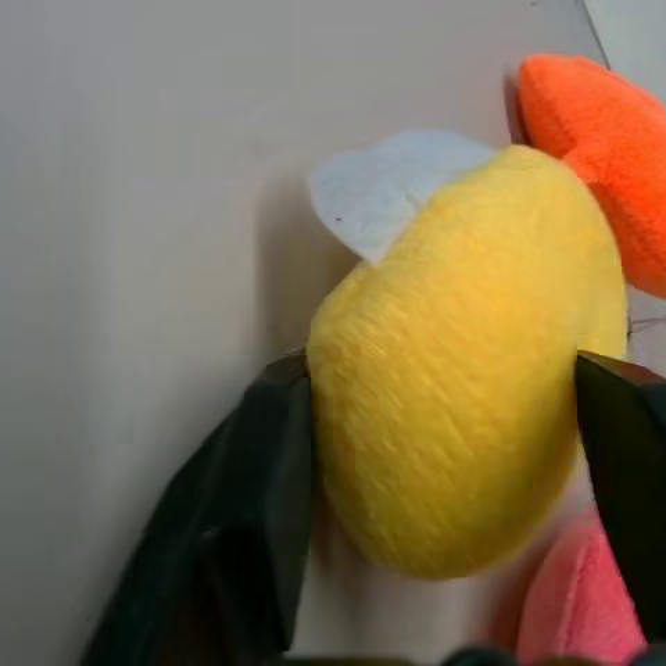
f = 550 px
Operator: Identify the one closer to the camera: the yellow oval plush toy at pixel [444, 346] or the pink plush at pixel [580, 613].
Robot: The yellow oval plush toy
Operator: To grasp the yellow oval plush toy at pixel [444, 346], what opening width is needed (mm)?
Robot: Approximately 47 mm
